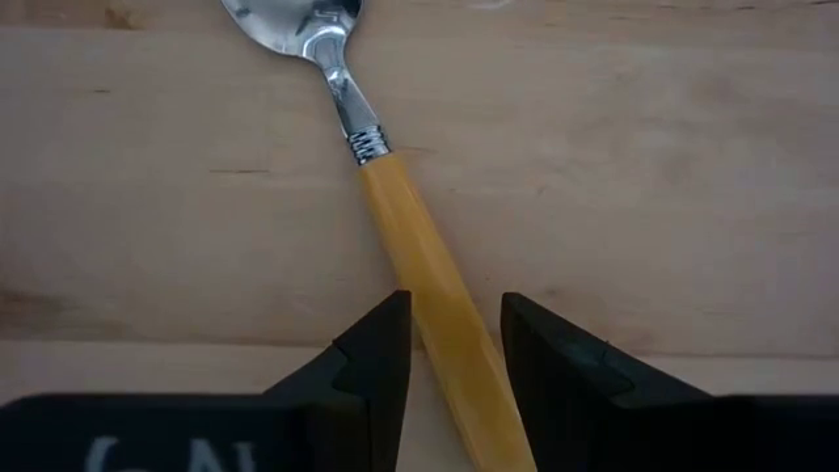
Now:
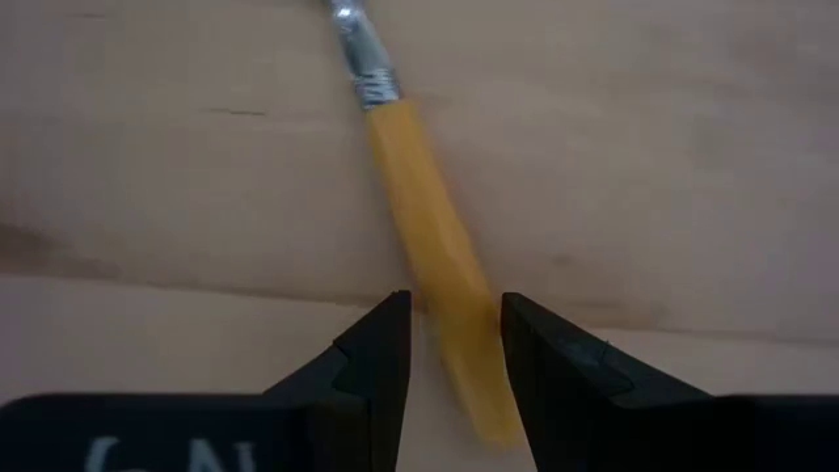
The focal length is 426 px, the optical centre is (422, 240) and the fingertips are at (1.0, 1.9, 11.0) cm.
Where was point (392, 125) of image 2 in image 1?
[383, 174]
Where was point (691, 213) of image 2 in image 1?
[670, 238]
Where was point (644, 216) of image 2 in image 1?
[626, 244]
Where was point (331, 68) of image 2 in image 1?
[324, 127]
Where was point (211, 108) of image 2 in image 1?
[211, 168]
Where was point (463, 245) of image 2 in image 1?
[453, 274]
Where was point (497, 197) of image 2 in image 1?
[484, 235]
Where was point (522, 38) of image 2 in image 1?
[497, 91]
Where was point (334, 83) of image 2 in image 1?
[328, 140]
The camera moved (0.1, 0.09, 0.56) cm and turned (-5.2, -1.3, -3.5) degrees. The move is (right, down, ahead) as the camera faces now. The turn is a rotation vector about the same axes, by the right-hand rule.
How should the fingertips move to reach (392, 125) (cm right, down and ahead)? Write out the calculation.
Match in image 1: (383, 174)
Lens distortion: small
Corrected for the turn = (383, 174) rotated by (5.2, 1.3, 3.5) degrees = (397, 132)
Parallax in y = 132 - 125 = 7 px, too small to triangulate
Depth by eye: about 11.0 cm
Right of the camera = (x - centre x) * depth / focal length = (392 - 422) * 11.0 / 426 = -0.8 cm
Down from the camera = (y - centre y) * depth / focal length = (125 - 240) * 11.0 / 426 = -3.0 cm
Offset = (right, down, depth) - fingertips = (-0.8, -3.0, 11.0) - (1.0, 1.9, 11.0) = (-1.8, -4.9, 0.0) cm
Between the fingers? no
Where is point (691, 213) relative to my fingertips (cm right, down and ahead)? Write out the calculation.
Match in image 1: (670, 238)
Lens distortion: small
Corrected for the turn = (670, 238) rotated by (5.2, 1.3, 3.5) degrees = (685, 215)
Parallax in x = 685 - 691 = -6 px, too small to triangulate
Depth by eye: about 11.8 cm
Right of the camera = (x - centre x) * depth / focal length = (691 - 422) * 11.8 / 426 = 7.5 cm
Down from the camera = (y - centre y) * depth / focal length = (213 - 240) * 11.8 / 426 = -0.7 cm
Offset = (right, down, depth) - fingertips = (7.5, -0.7, 11.8) - (1.0, 1.9, 11.0) = (6.5, -2.6, 0.8) cm
Between the fingers? no
